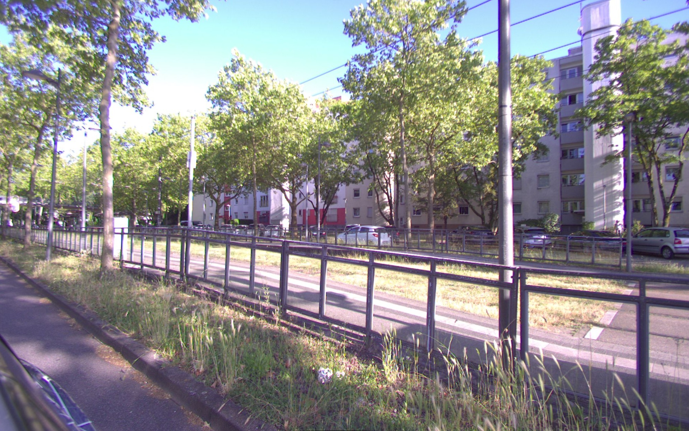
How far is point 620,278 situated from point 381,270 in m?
6.26

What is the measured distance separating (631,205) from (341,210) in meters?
44.7

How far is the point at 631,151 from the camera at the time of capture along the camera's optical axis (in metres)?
10.6

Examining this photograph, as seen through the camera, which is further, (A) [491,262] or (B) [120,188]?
(B) [120,188]

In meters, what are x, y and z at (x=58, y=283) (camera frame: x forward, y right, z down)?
(7.20, -5.64, 1.36)

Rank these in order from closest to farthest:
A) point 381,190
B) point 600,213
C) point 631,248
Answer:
1. point 631,248
2. point 600,213
3. point 381,190

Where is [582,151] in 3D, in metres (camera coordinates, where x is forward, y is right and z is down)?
(37.20, 25.26, -6.34)

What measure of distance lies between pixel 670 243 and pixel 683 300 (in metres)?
13.5

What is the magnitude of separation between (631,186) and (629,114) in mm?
2014

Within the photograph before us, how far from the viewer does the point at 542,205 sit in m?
38.7

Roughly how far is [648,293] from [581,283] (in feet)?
3.84

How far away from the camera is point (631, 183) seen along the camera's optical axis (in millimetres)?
10522

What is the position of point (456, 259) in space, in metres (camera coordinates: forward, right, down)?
(12.01, 3.93, 1.48)

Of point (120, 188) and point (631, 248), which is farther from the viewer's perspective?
point (120, 188)

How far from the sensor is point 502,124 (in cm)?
294

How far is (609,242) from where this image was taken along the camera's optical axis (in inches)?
691

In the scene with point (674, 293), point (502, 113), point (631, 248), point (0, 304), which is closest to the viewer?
point (502, 113)

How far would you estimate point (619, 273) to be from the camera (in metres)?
10.2

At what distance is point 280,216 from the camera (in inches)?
2218

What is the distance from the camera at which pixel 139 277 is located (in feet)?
24.7

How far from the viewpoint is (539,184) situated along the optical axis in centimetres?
3880

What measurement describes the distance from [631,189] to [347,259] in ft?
31.4

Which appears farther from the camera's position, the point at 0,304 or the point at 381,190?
the point at 381,190
